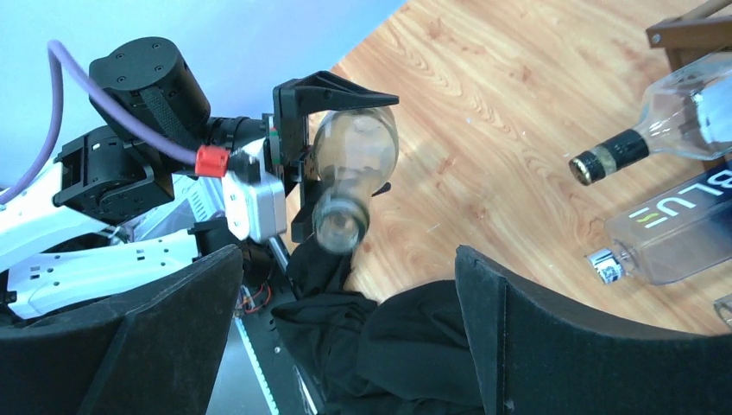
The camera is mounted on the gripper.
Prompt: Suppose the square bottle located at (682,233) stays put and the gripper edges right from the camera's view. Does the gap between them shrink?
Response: Yes

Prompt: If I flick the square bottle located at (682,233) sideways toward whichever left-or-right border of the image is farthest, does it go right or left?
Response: Left

